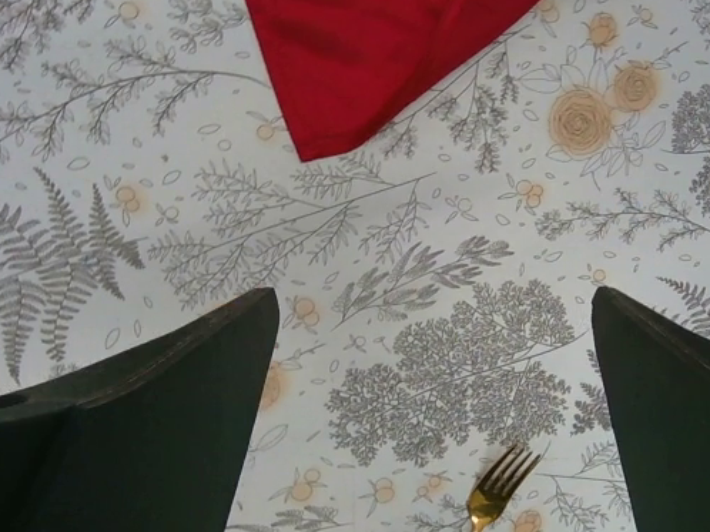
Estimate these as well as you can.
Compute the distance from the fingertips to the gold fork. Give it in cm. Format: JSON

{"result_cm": 23.7}

